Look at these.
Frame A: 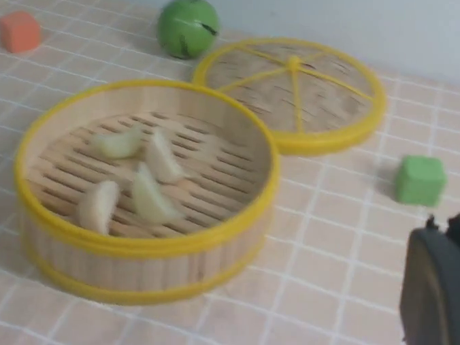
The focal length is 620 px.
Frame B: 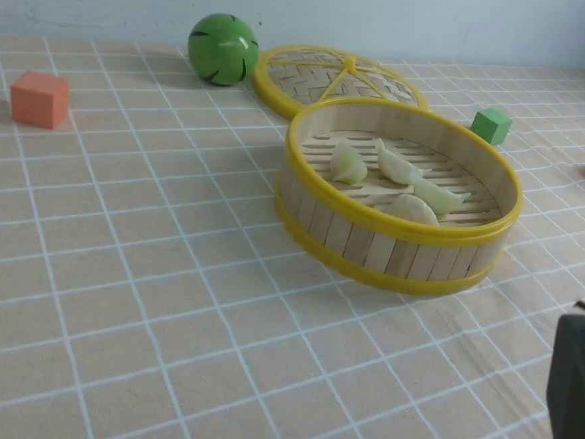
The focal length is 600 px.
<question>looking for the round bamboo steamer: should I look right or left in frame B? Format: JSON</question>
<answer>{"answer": "right"}</answer>
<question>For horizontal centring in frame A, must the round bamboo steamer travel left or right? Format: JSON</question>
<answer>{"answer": "right"}</answer>
